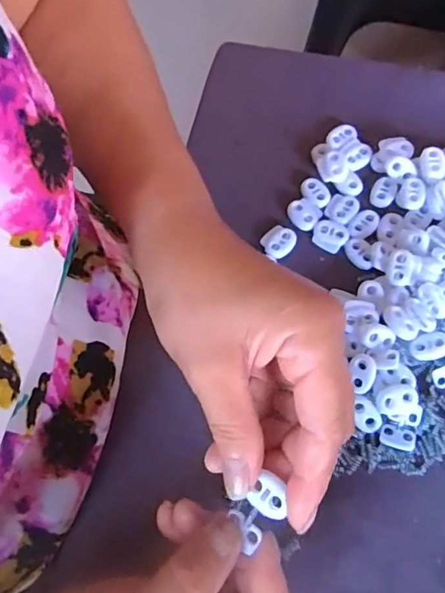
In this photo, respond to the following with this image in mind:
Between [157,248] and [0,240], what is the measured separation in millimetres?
66

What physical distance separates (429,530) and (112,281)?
220mm

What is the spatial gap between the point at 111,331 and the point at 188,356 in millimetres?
93

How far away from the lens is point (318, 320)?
189mm

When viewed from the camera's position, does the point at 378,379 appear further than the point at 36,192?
Yes

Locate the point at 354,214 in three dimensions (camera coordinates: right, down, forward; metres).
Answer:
(0.085, -0.053, 0.329)

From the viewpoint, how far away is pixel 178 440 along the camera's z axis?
0.948 feet

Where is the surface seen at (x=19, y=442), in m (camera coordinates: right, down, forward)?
(-0.098, 0.071, 0.238)

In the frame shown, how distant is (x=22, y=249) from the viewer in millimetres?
175

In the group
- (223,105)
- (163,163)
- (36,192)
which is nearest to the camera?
(36,192)

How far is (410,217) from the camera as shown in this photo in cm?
32.6

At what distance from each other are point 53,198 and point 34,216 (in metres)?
0.011

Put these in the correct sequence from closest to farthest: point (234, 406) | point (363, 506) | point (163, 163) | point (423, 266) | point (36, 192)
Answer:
point (36, 192) < point (234, 406) < point (163, 163) < point (363, 506) < point (423, 266)

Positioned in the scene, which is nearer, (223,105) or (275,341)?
(275,341)

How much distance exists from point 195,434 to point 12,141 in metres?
0.186

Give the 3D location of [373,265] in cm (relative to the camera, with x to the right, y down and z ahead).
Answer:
(9.3, -1.9, 31.2)

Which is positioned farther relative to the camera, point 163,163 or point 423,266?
point 423,266

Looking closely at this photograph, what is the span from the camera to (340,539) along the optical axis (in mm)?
263

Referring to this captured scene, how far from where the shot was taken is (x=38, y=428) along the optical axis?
247 millimetres

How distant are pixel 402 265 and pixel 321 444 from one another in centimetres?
15.1

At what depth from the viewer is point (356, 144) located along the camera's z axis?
34.8 cm

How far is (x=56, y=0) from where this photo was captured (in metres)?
0.267

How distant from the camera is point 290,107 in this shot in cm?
37.3
